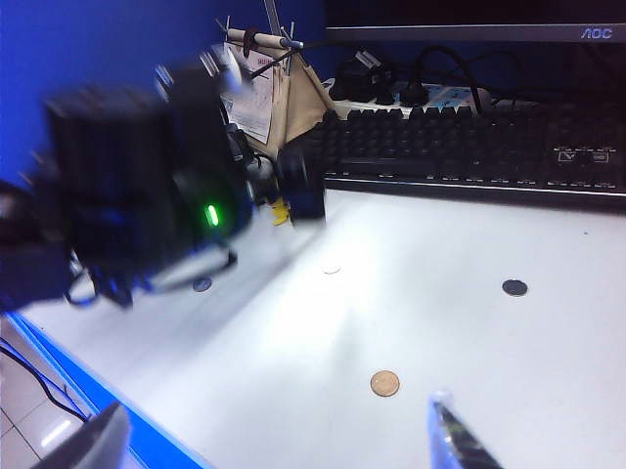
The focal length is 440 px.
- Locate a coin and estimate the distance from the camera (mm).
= [383, 383], 318 mm
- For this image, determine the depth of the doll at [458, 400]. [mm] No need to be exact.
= Not visible.
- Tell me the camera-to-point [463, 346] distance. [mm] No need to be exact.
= 330
